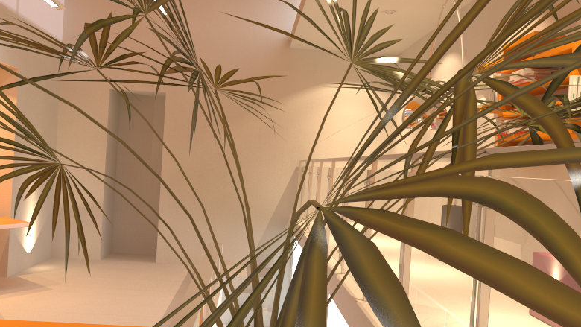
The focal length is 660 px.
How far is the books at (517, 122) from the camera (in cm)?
507.4
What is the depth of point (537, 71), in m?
4.82
